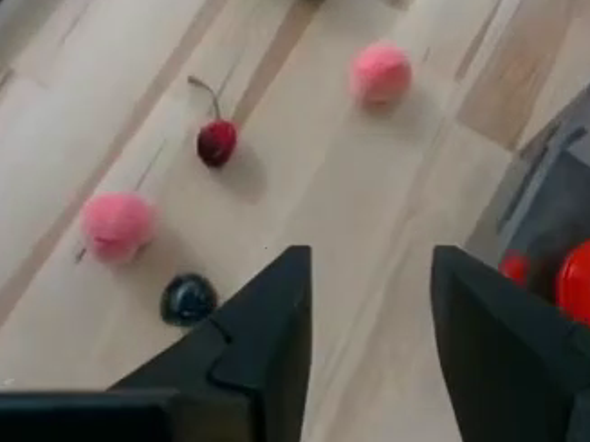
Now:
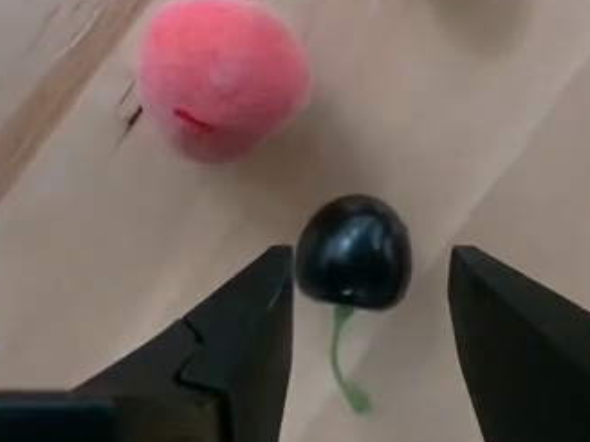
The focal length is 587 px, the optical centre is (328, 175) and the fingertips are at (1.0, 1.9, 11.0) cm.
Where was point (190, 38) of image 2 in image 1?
[99, 207]
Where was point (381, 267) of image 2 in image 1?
[198, 301]
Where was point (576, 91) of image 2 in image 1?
[297, 212]
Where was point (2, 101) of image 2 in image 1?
[20, 253]
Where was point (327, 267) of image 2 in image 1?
[172, 305]
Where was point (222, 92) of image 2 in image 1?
[114, 227]
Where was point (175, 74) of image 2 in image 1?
[93, 223]
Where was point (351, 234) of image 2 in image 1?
[183, 290]
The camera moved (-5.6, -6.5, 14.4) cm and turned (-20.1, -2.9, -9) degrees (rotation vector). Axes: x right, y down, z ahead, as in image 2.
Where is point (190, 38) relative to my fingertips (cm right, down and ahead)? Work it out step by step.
Match in image 1: (99, 207)
Lens distortion: small
Without the rotation = (99, 207) rotated by (20.1, 2.9, 9) degrees = (136, -38)
Parallax in y = -38 - 38 = -76 px
Pixels from centre = -38 - 175 = -213 px
Depth = (focal length * move down - pixels from centre * move ahead) / parallax = (587 * (-6.5) - (-213) * 14.4) / (-76) = (-3815.5 - (-3067.2)) / (-76) = -748.3 / (-76) = 9.8 cm
Right of the camera = (x - centre x) * depth / focal length = (190 - 328) * 9.8 / 587 = -2.3 cm
Down from the camera = (y - centre y) * depth / focal length = (38 - 175) * 9.8 / 587 = -2.3 cm
From the fingertips = (right, down, depth) - fingertips = (-2.3, -2.3, 9.8) - (1.0, 1.9, 11.0) = (-3.3, -4.2, -1.2) cm
Would closing now pinch that exact spot? no
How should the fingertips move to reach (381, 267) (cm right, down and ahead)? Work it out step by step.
Match in image 1: (198, 301)
Lens distortion: small
Without the rotation = (198, 301) rotated by (20.1, 2.9, 9) degrees = (228, 74)
Parallax in y = 74 - 267 = -193 px
Pixels from centre = 74 - 175 = -101 px
Depth = (focal length * move down - pixels from centre * move ahead) / parallax = (587 * (-6.5) - (-101) * 14.4) / (-193) = (-3815.5 - (-1454.4)) / (-193) = -2361.1 / (-193) = 12.2 cm
Right of the camera = (x - centre x) * depth / focal length = (381 - 328) * 12.2 / 587 = 1.1 cm
Down from the camera = (y - centre y) * depth / focal length = (267 - 175) * 12.2 / 587 = 1.9 cm
From the fingertips = (right, down, depth) - fingertips = (1.1, 1.9, 12.2) - (1.0, 1.9, 11.0) = (0.1, 0.0, 1.2) cm
Would closing now pinch that exact spot? maybe
